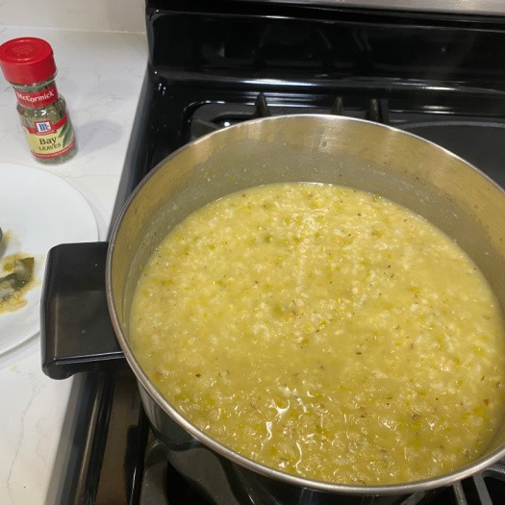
(1) Which is nearer in depth, the pot rim at (317, 483) or the black pot handle at (77, 313)?
Solution: The pot rim.
(2) The black pot handle at (77, 313): how long? I need it in millimeters. A rough figure will do.
Solution: About 71 mm.
(3) How far is the spice jar at (38, 98) from me, looking through this camera? I need it in millimeters. A rough figure will do.
Solution: About 566 mm.
